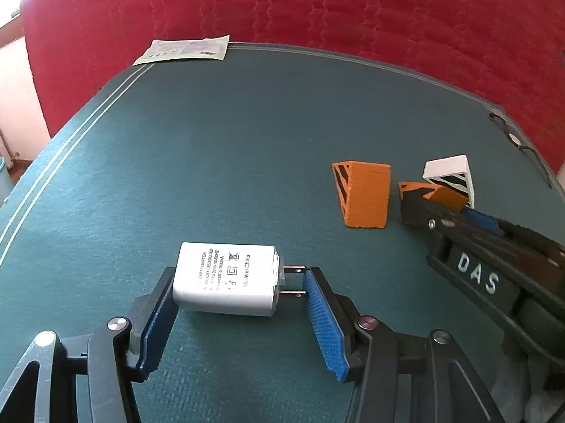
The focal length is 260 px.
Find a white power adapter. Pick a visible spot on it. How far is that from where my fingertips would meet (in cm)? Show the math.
Where the fingertips would meet: at (244, 272), depth: about 13.1 cm
White power adapter: at (216, 277), depth: about 10.3 cm
Ahead = object depth - fingertip depth = 10.3 - 13.1 = -2.8 cm
Right of the fingertips: about -1.1 cm
Down from the fingertips: about -0.5 cm
Distance = sqrt(ahead^2 + right^2 + down^2) = sqrt((-2.8)^2 + (-1.1)^2 + (-0.5)^2) = 3.0 cm
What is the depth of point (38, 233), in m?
0.15
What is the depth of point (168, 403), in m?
0.09
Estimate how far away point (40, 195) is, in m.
0.17
